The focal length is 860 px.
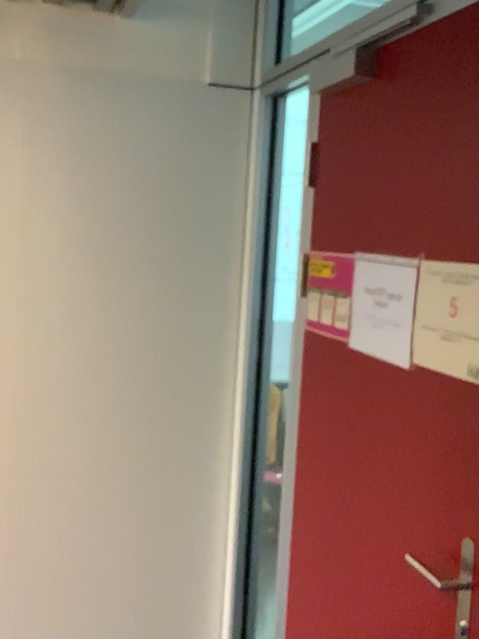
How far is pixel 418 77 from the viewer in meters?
1.76

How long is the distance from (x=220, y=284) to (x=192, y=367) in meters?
0.30

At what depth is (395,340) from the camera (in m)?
1.82

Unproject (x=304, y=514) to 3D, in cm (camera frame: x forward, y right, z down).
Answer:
(231, 17, 52)

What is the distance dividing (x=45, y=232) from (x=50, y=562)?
1077mm

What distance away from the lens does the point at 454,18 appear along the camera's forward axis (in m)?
1.63

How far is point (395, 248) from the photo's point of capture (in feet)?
6.00

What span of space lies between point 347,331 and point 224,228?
0.92 meters

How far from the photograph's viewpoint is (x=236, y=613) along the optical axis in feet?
9.63

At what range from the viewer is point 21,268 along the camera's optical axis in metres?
2.69

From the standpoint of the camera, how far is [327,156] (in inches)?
85.9

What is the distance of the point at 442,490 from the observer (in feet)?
5.32

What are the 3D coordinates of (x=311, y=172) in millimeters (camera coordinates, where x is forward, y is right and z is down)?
(2266, 192, -389)

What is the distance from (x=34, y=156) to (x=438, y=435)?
1.62 metres

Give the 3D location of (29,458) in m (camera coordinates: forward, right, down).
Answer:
(2.76, -0.68, 0.45)

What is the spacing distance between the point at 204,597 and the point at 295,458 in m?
0.88

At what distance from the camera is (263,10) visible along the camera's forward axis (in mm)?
2793
